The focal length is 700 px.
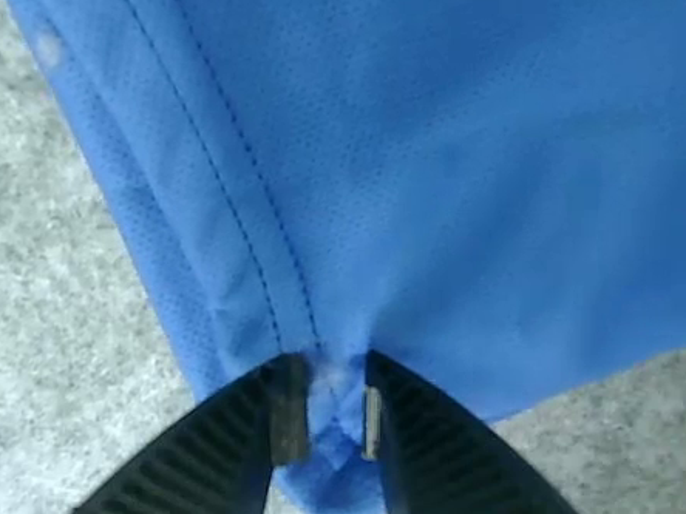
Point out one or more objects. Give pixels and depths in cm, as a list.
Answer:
- blue shirt [473,121]: 10.6 cm

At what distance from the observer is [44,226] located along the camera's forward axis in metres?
0.114

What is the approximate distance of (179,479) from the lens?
90 mm

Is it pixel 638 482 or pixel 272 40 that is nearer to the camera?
pixel 272 40

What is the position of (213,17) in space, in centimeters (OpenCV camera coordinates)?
(-1.7, -3.2, 9.3)

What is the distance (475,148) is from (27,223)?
7.2 cm

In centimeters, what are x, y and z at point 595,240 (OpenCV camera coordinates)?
(4.2, -0.3, 11.9)

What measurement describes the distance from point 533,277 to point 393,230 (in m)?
0.027

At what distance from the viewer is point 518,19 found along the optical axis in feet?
0.328

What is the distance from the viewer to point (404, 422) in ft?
0.335

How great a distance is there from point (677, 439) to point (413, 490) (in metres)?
0.093

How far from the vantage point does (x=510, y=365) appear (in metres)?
0.130

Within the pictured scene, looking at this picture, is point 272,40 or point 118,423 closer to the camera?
point 272,40

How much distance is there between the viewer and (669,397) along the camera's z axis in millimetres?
149

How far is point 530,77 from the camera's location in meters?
0.104

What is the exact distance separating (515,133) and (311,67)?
33 mm

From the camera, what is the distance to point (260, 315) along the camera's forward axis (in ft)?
0.383

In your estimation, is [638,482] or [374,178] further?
[638,482]
